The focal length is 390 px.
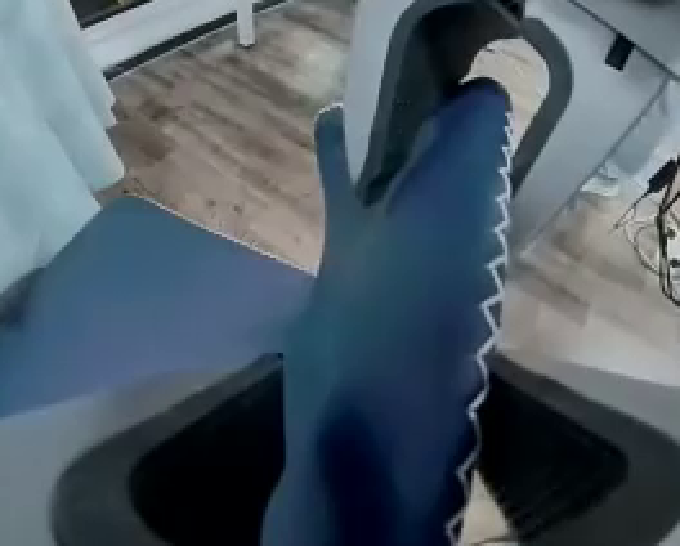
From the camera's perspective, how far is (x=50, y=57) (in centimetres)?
42.5

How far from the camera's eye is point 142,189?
1.081m

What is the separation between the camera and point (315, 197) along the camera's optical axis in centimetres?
112.7

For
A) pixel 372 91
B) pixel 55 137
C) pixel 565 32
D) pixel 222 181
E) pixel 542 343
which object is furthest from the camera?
pixel 222 181

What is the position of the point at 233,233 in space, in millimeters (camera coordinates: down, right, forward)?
(-101, -289, 1043)

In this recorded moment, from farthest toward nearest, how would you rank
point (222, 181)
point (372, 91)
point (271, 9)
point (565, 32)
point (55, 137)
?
point (271, 9) → point (222, 181) → point (55, 137) → point (372, 91) → point (565, 32)

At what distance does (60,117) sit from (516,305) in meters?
1.090

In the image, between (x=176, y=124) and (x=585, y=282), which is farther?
(x=176, y=124)

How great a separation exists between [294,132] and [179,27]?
0.818 meters

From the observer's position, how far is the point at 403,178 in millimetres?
148

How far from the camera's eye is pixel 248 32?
1.445 m

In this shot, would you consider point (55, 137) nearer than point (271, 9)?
Yes

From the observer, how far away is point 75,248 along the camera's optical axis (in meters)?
0.544

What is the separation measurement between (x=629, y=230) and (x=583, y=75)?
1.426m

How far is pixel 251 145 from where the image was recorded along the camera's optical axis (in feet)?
3.952

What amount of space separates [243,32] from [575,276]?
1596 mm

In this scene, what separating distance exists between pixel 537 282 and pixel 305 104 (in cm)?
100.1

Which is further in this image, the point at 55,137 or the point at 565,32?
the point at 55,137

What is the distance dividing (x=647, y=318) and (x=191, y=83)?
5.849 ft

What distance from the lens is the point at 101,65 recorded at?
1.250 metres

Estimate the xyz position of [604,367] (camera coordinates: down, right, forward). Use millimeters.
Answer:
(289, 701, 945)

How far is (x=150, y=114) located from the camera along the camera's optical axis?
48.41 inches

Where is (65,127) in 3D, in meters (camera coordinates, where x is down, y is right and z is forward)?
(-0.196, -0.421, 0.501)
